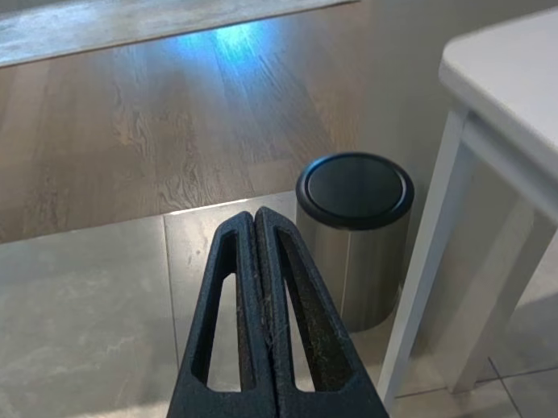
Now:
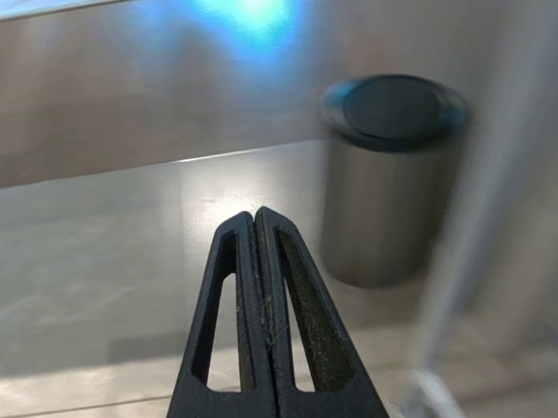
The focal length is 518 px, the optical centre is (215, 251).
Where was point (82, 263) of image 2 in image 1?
[87, 315]
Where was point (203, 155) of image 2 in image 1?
[191, 206]
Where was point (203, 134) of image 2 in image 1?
[190, 186]
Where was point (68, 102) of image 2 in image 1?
[63, 155]
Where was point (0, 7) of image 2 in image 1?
out of view
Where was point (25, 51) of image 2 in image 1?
[19, 101]
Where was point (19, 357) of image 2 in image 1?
[36, 405]
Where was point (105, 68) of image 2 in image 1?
[96, 119]
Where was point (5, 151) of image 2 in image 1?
[8, 205]
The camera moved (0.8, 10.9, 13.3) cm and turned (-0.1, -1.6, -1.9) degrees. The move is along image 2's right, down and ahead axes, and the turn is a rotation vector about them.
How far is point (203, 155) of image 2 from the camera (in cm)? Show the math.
Match in image 1: (191, 206)
Lens distortion: small
Without the rotation = (191, 206) rotated by (0.1, 1.6, 1.9) degrees = (207, 205)
Parallax in y = 205 - 155 = 50 px
Pixels from centre = 205 - 251 = -46 px
Depth = (focal length · move down - pixels from centre · move ahead) / parallax = (518 · 10.9 - (-46) · 13.3) / 50 = (5646.2 - (-611.8)) / 50 = 6258 / 50 = 125.2 cm
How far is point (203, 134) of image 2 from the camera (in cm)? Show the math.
Match in image 1: (190, 186)
Lens distortion: small
Without the rotation = (190, 186) rotated by (0.1, 1.6, 1.9) degrees = (207, 185)
Parallax in y = 185 - 134 = 51 px
Pixels from centre = 185 - 251 = -66 px
Depth = (focal length · move down - pixels from centre · move ahead) / parallax = (518 · 10.9 - (-66) · 13.3) / 51 = (5646.2 - (-877.8)) / 51 = 6524 / 51 = 127.9 cm
